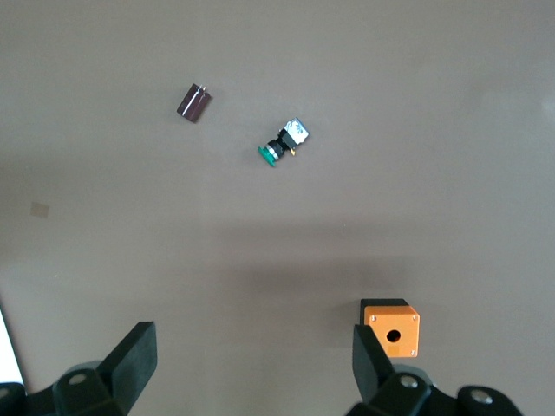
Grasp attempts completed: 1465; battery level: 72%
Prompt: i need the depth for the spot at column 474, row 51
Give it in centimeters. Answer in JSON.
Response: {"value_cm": 51.6}

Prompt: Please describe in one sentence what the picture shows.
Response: The picture shows a plain greyish surface with a small dark brown cylindrical object, a small component with a green end, and an orange and black block, with two black gripper fingers visible at the bottom.

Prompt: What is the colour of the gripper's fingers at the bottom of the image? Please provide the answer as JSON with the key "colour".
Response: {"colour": "black"}

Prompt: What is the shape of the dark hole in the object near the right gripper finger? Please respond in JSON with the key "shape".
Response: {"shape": "round"}

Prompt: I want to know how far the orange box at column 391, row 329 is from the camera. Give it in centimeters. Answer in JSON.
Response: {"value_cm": 51.6}

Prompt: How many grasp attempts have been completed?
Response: A total of 1465 grasp attempts have been completed.

